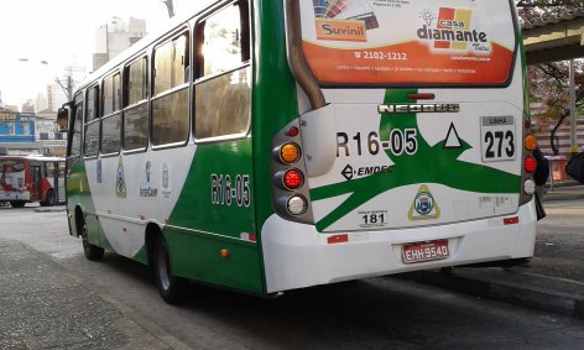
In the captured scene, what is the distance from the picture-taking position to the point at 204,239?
6015mm

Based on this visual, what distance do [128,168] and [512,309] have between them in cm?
477

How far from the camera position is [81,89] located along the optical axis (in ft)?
36.5

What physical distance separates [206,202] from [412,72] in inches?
84.3

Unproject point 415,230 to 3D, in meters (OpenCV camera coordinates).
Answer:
(0.96, 0.43, 5.20)

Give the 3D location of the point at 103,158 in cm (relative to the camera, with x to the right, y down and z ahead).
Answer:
(-271, -23, 962)

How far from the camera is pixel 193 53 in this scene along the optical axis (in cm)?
635

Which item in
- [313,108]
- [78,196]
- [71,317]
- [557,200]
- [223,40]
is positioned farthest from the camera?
[557,200]

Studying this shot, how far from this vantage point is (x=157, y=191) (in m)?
7.24

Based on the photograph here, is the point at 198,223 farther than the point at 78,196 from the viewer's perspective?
No

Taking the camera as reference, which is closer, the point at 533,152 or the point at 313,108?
the point at 313,108

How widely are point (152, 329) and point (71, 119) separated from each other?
6.77 metres

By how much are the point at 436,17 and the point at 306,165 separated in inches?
68.2

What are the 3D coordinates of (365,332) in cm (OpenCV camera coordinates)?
(65, 139, 591)

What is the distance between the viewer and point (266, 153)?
16.2ft

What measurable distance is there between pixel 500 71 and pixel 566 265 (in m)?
3.08

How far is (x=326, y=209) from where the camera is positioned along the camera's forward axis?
16.2 ft

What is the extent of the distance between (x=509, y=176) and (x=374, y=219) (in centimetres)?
138

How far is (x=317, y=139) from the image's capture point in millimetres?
4863

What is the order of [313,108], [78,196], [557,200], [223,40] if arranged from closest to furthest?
[313,108]
[223,40]
[78,196]
[557,200]

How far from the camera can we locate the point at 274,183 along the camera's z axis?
4906 millimetres

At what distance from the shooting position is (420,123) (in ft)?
17.3
